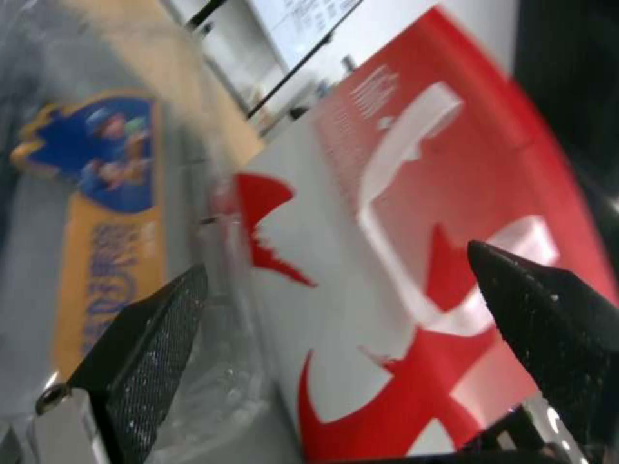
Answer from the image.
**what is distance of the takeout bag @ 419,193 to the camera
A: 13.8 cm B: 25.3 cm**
B

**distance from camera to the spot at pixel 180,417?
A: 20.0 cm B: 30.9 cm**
A

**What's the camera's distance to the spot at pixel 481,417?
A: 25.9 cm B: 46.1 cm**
A

